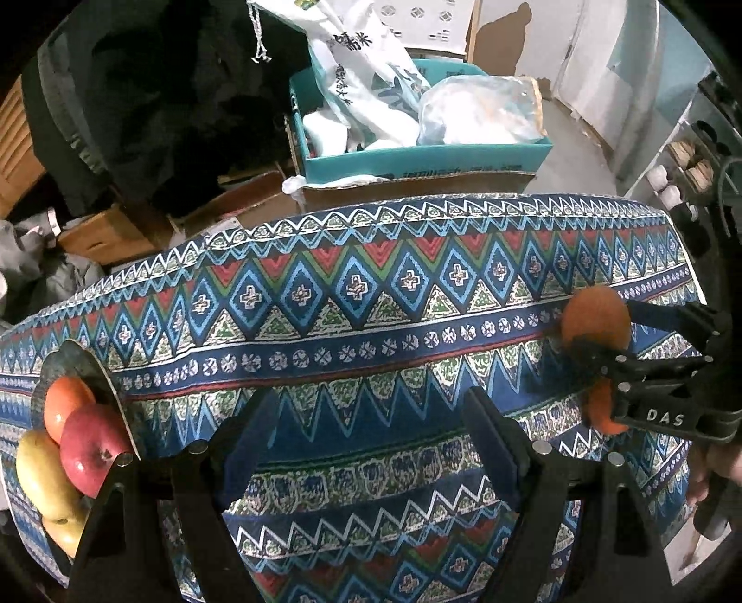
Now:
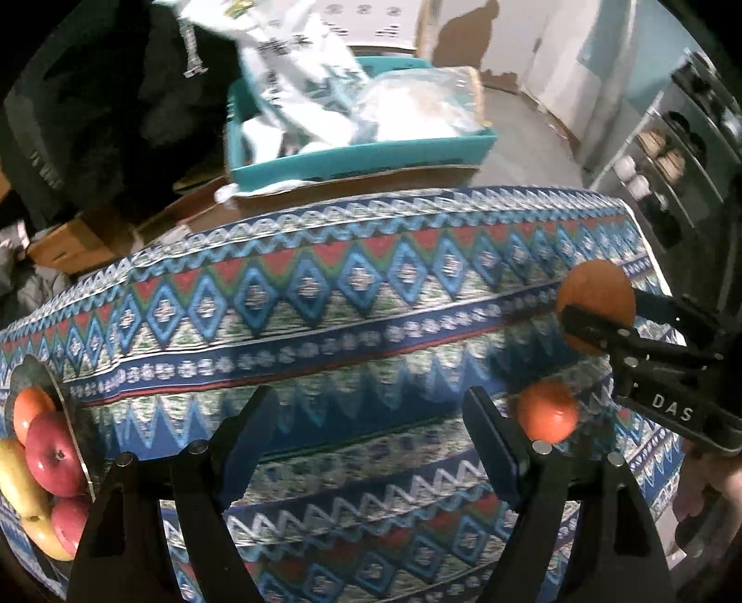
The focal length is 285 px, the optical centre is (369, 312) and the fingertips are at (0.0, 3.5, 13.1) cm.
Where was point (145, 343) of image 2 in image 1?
[226, 332]
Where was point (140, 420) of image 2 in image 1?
[217, 417]
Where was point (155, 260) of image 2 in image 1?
[235, 243]
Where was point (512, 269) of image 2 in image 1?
[556, 277]
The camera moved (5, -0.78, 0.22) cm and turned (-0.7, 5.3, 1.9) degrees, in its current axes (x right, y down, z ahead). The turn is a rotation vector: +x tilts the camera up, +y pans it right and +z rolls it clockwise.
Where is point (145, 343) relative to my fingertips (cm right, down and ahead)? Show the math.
Match in image 1: (226, 332)
Lens distortion: too large to triangulate
Depth ~ 15.0 cm
Right of the camera ~ -15.3 cm
Down from the camera ~ 2.1 cm
From the fingertips = (right, down, depth) - fingertips = (-15.3, 2.1, 15.0) - (0.0, 3.5, 13.1) = (-15.3, -1.4, 1.9) cm
Between the fingers? no
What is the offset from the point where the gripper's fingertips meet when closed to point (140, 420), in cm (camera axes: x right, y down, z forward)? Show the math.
Match in image 1: (217, 417)
Lens distortion: too large to triangulate
Depth ~ 13.3 cm
Right of the camera ~ -15.2 cm
Down from the camera ~ 7.1 cm
From the fingertips = (right, down, depth) - fingertips = (-15.2, 7.1, 13.3) - (0.0, 3.5, 13.1) = (-15.2, 3.6, 0.2) cm
Between the fingers? no
